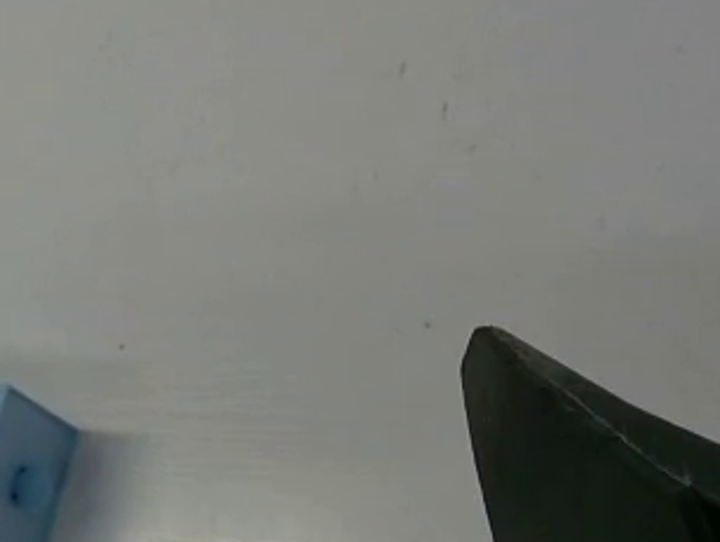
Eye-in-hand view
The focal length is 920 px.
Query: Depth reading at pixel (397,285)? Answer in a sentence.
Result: The distance between the lens and pixel (397,285) is 458 millimeters.
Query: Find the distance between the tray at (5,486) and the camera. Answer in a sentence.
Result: Seen from the camera, the tray at (5,486) lies at a depth of 394 millimeters.
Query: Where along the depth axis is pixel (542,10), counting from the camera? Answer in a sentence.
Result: In this image, the depth of pixel (542,10) is roughly 509 millimeters.
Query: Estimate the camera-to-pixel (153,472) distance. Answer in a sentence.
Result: In camera coordinates, pixel (153,472) has a depth of 439 millimeters.
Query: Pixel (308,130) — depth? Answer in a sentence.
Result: Along the camera's viewing axis, pixel (308,130) is 503 millimeters out.
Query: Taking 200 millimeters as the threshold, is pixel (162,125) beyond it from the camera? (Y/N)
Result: Y
